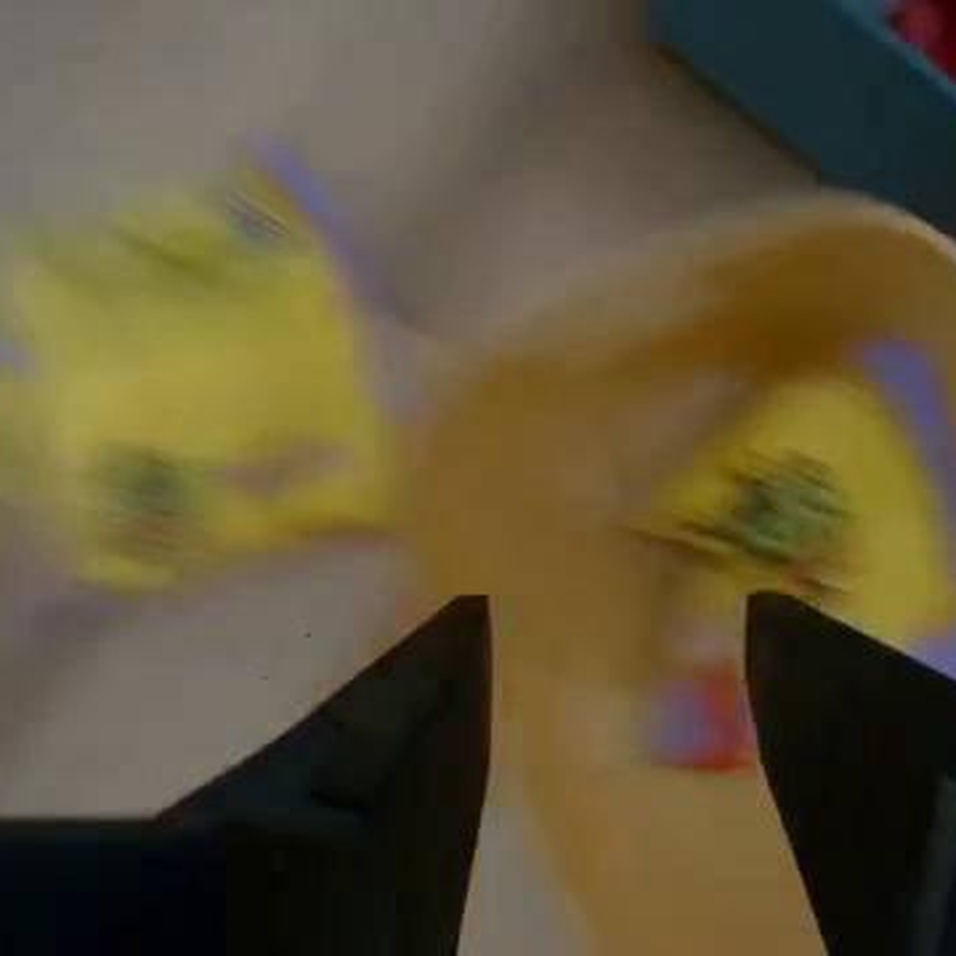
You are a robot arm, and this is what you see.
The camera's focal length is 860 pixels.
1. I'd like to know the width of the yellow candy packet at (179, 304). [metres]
about 0.065m
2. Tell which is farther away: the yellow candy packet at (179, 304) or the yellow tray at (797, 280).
the yellow candy packet
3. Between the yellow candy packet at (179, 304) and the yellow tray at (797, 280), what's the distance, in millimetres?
about 119mm
